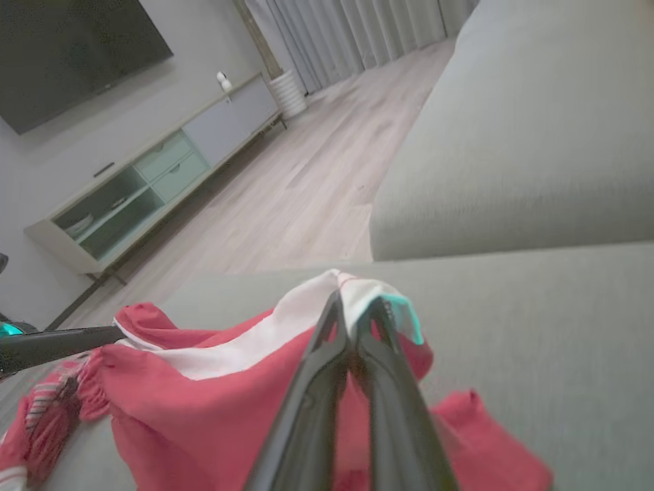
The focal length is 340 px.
I need to know which is nearer the camera, the low cabinet at [139, 198] or the point at [290, 232]. Return JSON.

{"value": "point at [290, 232]"}

I need to know which is nearer the camera, the point at [253, 172] or the point at [143, 381]. Return JSON.

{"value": "point at [143, 381]"}

I need to know which is nearer the camera, the point at [209, 233] or the point at [493, 434]. Return JSON.

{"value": "point at [493, 434]"}

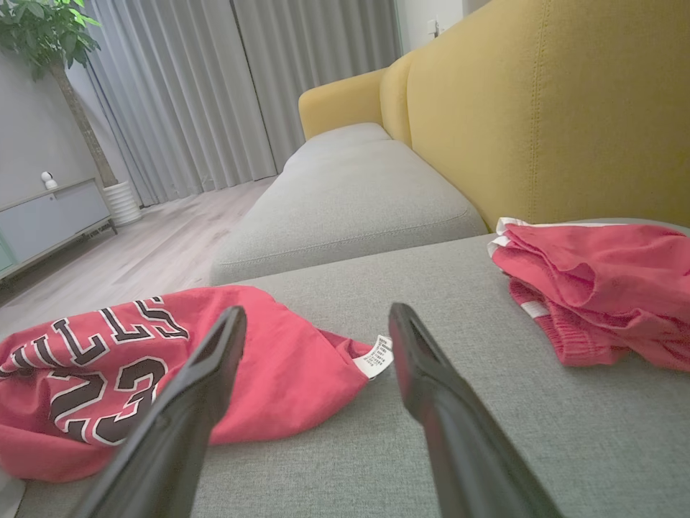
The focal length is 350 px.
I need to know which is nearer the camera, the garment at [124, 373] or the point at [634, 496]. Return JSON.

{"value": "point at [634, 496]"}

I need to know which is nearer the camera, the point at [489, 460] or the point at [67, 208]. Return JSON.

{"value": "point at [489, 460]"}

I need to know which is nearer the camera, the point at [262, 85] or the point at [490, 230]. Return JSON.

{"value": "point at [490, 230]"}

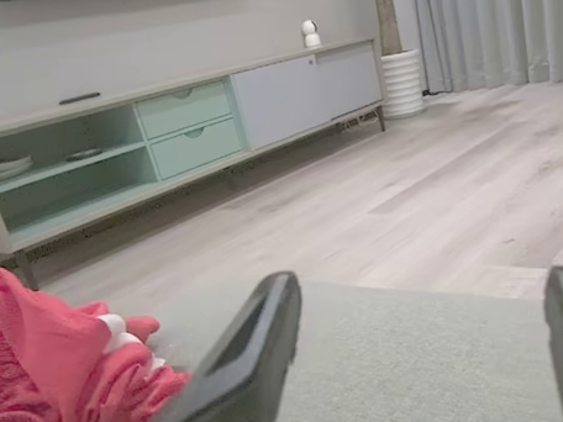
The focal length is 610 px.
I need to know which is nearer the camera, the point at [250, 67] or the point at [441, 177]. Return JSON.

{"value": "point at [441, 177]"}

I need to know which is nearer the camera, the point at [200, 195] or the low TV cabinet at [143, 141]. Return JSON.

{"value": "low TV cabinet at [143, 141]"}

I need to know which is nearer the camera, the point at [353, 137] or the point at [195, 136]. Return JSON.

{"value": "point at [195, 136]"}

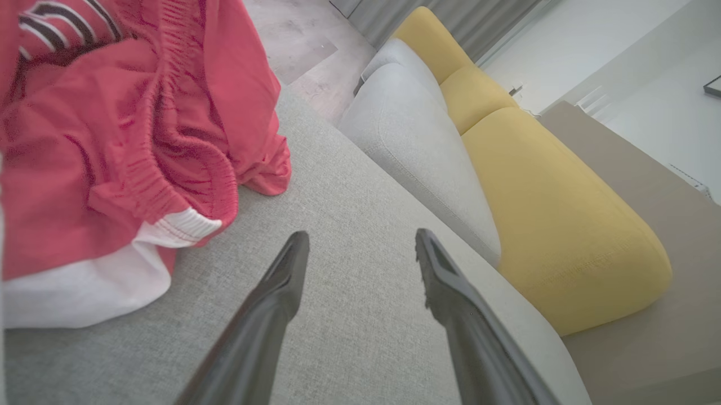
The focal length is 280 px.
I need to know which is nearer the camera, the point at [587, 247] or the point at [561, 125]. Return JSON.

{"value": "point at [587, 247]"}

I need to know which is nearer the camera, the point at [95, 160] or the point at [612, 58]. Return JSON.

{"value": "point at [95, 160]"}

I need to know which is nearer the camera, the point at [411, 374] or the point at [101, 346]. Return JSON.

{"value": "point at [101, 346]"}

